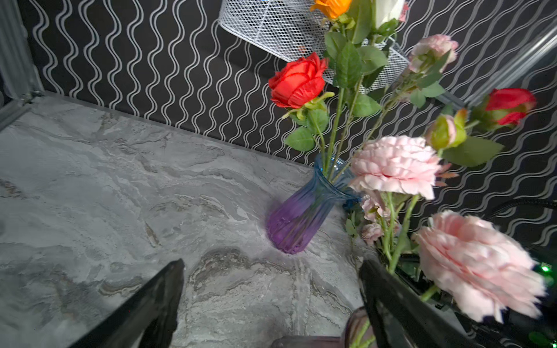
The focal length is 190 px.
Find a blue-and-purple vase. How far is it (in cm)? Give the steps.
Pixel: (304, 210)
Opposite edges: (279, 250), (342, 173)
Apparent span = √((342 - 279)² + (250 - 173)²) = 99 px
Real span ≈ 21.6 cm
Depth = focal length × real span / apparent span = 190 × 21.6 / 99 = 41.5 cm
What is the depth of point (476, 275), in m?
0.137
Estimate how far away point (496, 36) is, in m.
0.551
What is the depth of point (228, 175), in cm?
54.0
